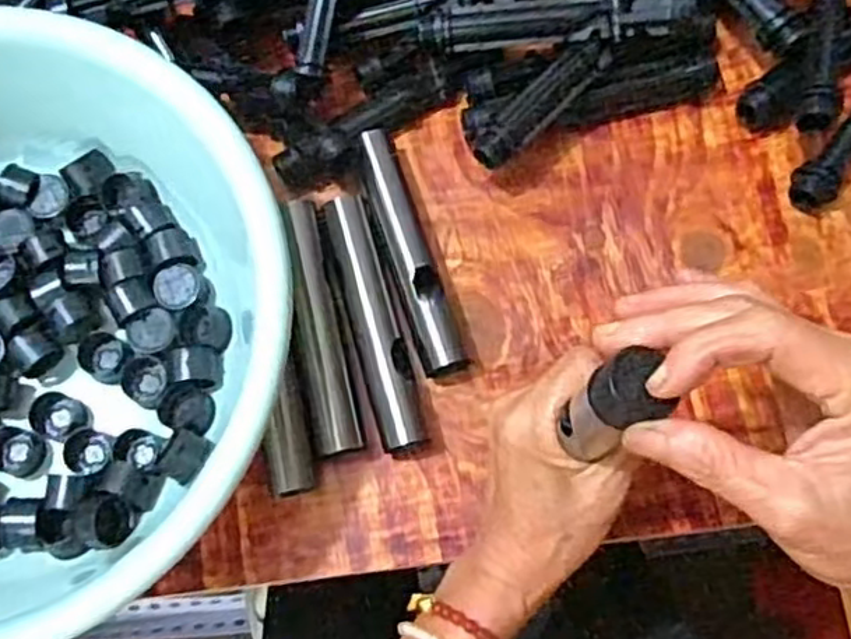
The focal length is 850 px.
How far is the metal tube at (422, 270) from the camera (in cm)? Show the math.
Opposite edges: (367, 131), (453, 376)
Actual span: about 14.2 cm
Apparent span = sqrt((453 - 367)^2 + (376 - 131)^2) = 260 px
Depth = focal length * actual span / apparent span = 850 * 14.2 / 260 = 46.4 cm
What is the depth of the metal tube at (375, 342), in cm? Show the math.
Opposite edges: (344, 194), (408, 454)
Actual span: about 14.3 cm
Apparent span = sqrt((408 - 344)^2 + (454 - 194)^2) = 268 px
Depth = focal length * actual span / apparent span = 850 * 14.3 / 268 = 45.4 cm
